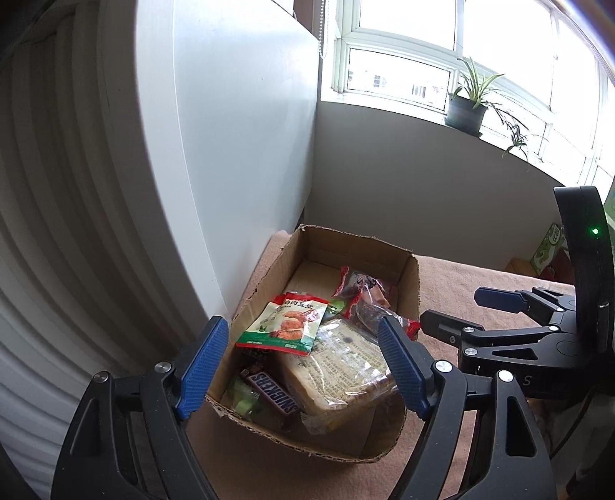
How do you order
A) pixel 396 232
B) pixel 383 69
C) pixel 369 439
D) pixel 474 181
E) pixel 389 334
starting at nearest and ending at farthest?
pixel 389 334 → pixel 369 439 → pixel 474 181 → pixel 396 232 → pixel 383 69

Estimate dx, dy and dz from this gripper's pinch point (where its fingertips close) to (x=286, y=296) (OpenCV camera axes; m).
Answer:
(-0.020, 0.014, 0.146)

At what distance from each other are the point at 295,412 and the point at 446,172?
79.6cm

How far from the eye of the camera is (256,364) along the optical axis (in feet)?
0.727

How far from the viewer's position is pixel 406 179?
0.706 metres

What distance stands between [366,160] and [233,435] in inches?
30.06

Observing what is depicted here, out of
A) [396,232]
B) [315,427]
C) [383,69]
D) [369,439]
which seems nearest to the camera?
[315,427]

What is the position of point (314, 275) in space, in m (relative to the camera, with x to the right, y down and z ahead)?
(0.016, 0.028, 0.336)

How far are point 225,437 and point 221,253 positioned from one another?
193mm

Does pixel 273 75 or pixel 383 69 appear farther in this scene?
pixel 383 69

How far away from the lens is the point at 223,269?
0.250 metres

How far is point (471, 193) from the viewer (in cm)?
66.7

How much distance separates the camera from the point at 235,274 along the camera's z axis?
11.14 inches

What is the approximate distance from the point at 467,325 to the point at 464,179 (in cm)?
76.2

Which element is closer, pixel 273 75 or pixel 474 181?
pixel 273 75

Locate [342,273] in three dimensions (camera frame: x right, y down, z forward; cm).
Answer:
(5.3, 2.4, 31.4)

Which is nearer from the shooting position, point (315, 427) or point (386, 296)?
point (315, 427)

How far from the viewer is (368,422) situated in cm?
18.7

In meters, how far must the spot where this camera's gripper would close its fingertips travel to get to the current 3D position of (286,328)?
0.093

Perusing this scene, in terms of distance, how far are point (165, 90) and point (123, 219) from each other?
10.4 centimetres

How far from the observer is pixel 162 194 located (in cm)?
12.4

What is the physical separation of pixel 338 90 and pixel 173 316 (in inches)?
55.53

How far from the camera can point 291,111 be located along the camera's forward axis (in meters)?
0.392

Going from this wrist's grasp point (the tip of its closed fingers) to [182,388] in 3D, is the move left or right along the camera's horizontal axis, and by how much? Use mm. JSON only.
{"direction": "left", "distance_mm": 41}

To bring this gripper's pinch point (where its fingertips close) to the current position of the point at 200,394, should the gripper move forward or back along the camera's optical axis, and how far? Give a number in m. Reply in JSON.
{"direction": "back", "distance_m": 0.057}

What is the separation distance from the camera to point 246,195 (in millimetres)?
281

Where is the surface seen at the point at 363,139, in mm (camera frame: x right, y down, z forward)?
(190, -361, 660)
